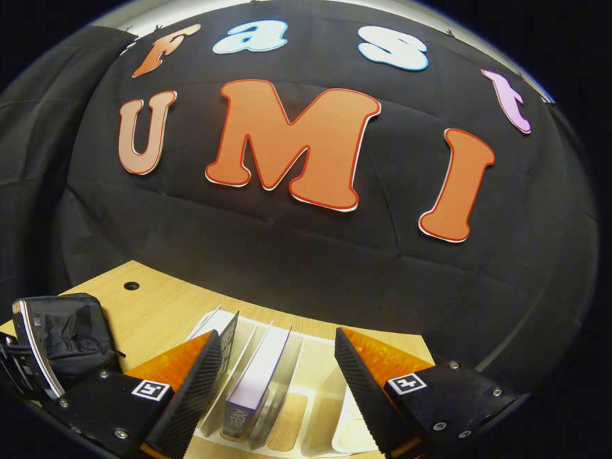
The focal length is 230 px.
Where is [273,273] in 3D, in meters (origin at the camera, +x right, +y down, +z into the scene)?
(-0.083, 0.127, 0.551)

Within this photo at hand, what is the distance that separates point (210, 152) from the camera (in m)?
0.453

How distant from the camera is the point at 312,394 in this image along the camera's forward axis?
0.309m

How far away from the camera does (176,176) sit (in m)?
0.492

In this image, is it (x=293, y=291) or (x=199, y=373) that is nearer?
(x=199, y=373)

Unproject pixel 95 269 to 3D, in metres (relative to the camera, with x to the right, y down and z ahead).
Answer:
(-0.874, 0.178, 0.601)

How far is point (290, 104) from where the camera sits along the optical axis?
1.287 ft

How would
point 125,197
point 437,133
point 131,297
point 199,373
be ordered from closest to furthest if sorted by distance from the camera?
point 199,373, point 437,133, point 131,297, point 125,197

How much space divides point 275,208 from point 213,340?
38.8cm

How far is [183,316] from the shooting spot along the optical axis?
18.32 inches

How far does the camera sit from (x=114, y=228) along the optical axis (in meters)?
0.610

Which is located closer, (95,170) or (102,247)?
(95,170)

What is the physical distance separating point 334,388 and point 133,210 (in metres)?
0.783

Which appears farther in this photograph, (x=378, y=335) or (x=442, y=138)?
(x=378, y=335)

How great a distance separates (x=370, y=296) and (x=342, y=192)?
1.005ft

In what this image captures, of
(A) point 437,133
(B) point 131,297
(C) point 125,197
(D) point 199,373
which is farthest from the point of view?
(C) point 125,197

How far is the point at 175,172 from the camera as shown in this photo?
0.488m

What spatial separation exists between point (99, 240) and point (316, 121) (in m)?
0.942

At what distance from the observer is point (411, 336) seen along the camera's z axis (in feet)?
1.865

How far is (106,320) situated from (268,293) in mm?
438

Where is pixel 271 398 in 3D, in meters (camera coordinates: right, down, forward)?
(-0.046, 0.340, 0.282)

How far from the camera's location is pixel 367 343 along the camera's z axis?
0.117 meters

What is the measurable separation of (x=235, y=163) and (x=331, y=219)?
0.826 feet
